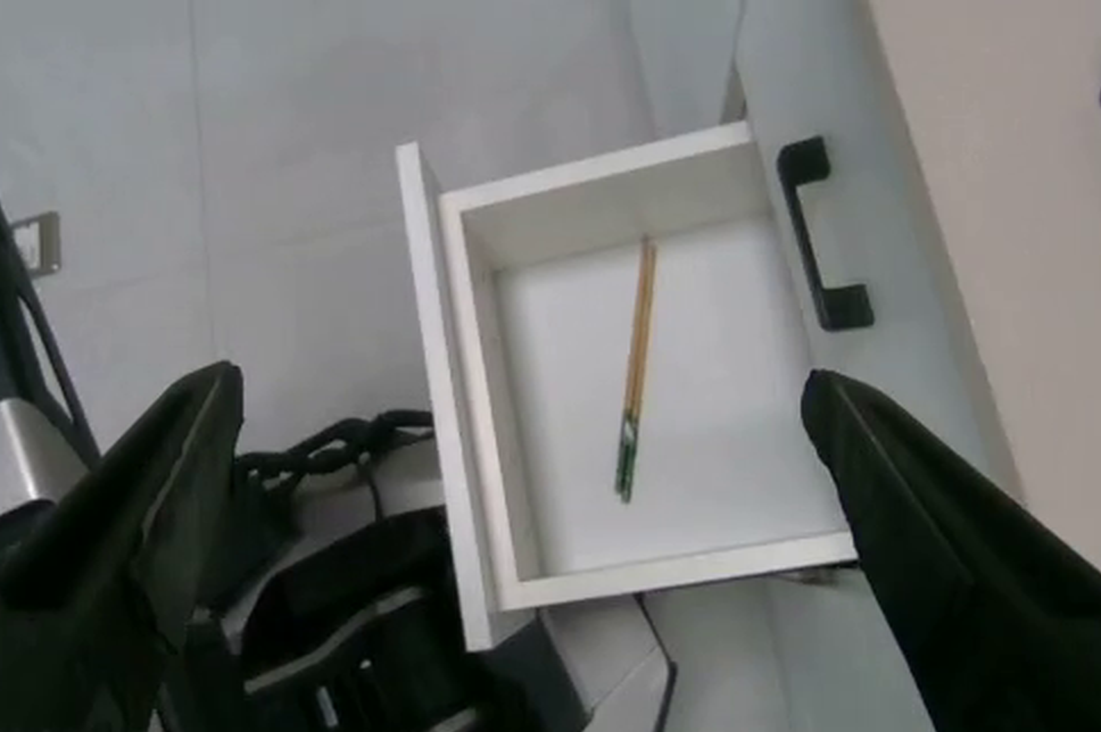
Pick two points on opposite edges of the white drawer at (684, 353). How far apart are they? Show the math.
Physical size: about 32.9 cm
Opposite edges: (640, 147), (732, 576)
Apparent size = sqrt((732 - 640)^2 + (576 - 147)^2) = 439 px
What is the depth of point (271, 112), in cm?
129.4
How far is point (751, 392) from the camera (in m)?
0.658
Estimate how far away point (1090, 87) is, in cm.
24.8
